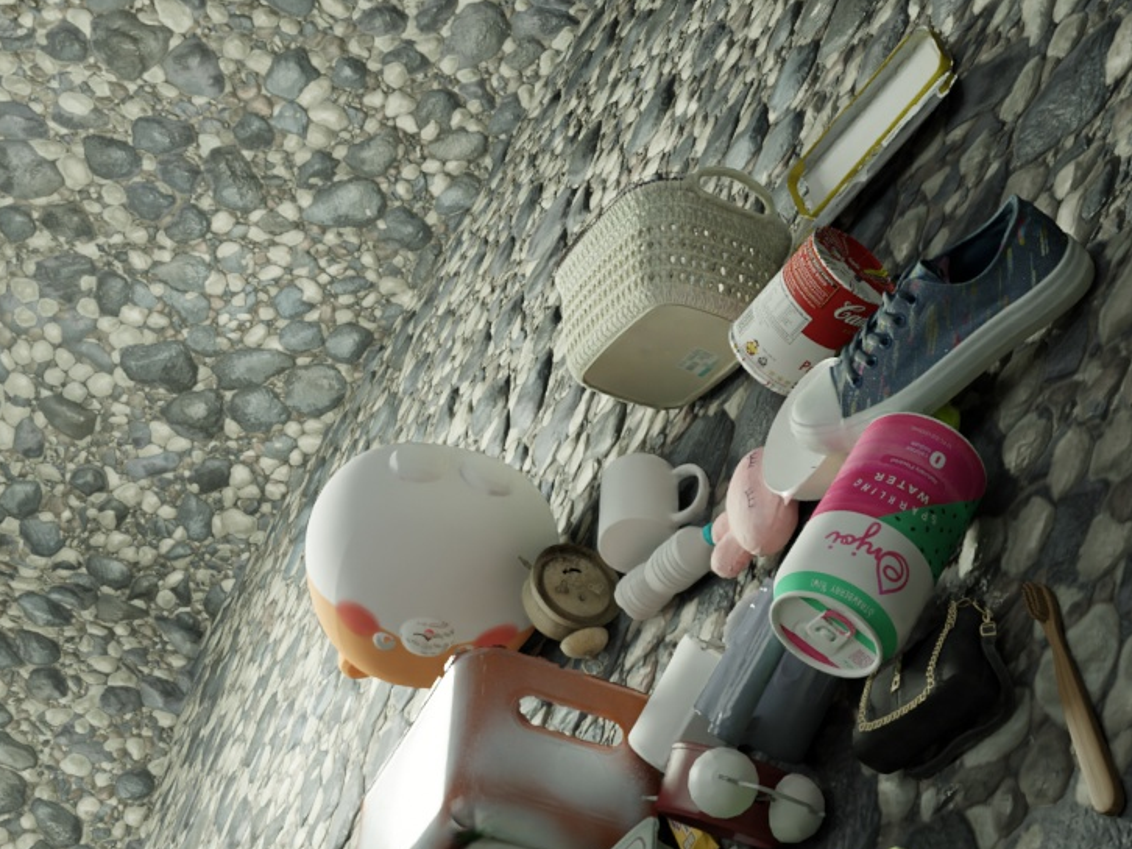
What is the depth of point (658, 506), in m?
1.294
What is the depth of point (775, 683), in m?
0.919
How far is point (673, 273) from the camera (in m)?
1.306
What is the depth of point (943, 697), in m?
0.838
